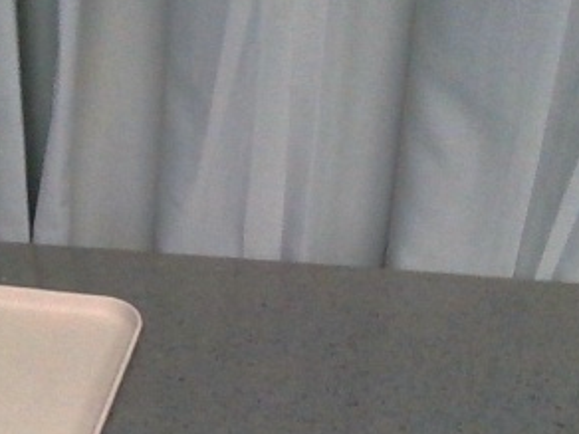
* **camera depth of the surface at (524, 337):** 59.5 cm.
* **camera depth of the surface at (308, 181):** 64.2 cm.
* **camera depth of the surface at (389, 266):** 68.5 cm.
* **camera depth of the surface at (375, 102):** 63.0 cm.
